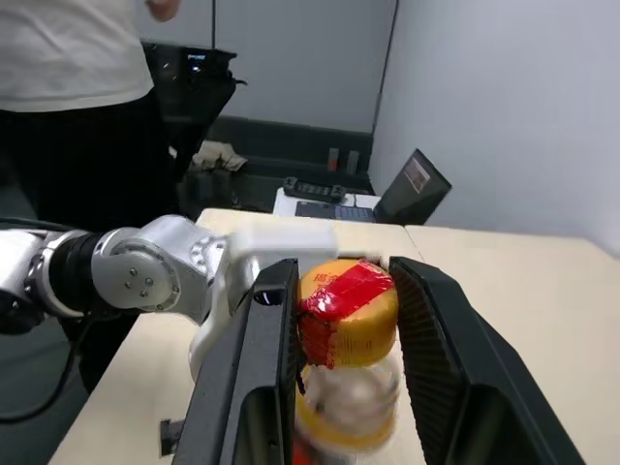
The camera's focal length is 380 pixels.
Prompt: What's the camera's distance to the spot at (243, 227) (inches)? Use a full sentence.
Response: From the lens, the spot at (243, 227) is about 6.6 in away.

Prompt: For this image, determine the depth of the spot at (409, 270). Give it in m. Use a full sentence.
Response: From the viewpoint of this photo, the spot at (409, 270) is 0.086 m away.

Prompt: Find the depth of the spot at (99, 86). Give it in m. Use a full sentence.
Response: Looking through the camera, the spot at (99, 86) is about 0.745 m away.

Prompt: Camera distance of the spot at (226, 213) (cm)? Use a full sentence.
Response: In this image, the depth of the spot at (226, 213) is roughly 79.5 cm.

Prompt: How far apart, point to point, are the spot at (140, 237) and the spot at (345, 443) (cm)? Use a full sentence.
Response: A straight line from the spot at (140, 237) to the spot at (345, 443) would be 18.2 cm long.

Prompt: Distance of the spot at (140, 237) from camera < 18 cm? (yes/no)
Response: no

